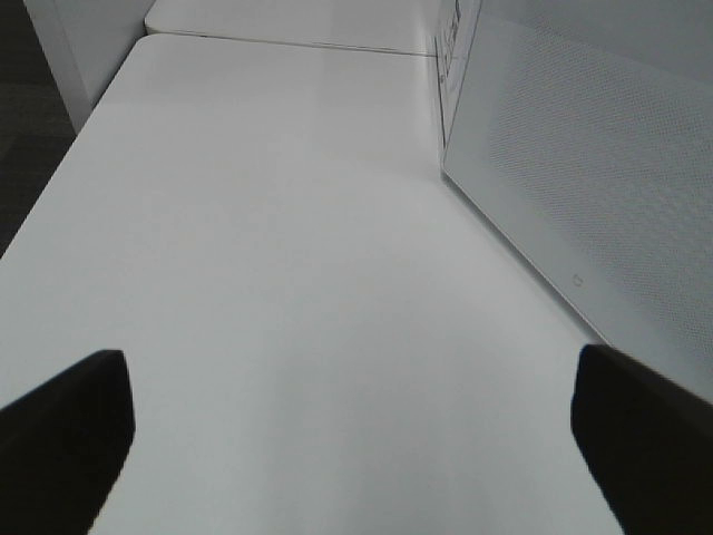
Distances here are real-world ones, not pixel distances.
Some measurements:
| d(pixel (499,424), pixel (535,115)) | 23.4 centimeters |
| d(pixel (626,456), pixel (411,504)) | 27.5 centimeters |
| d(pixel (274,455), pixel (30,356)) | 19.6 centimeters |
| pixel (535,115) depth from viewpoint | 43.1 centimeters |
| pixel (499,424) depth (from camera) | 38.6 centimeters |
| camera-nearest of pixel (411,504) and pixel (626,456) | Pixel (626,456) |
| nearest pick (pixel (30,356), pixel (441,58)) | Pixel (30,356) |
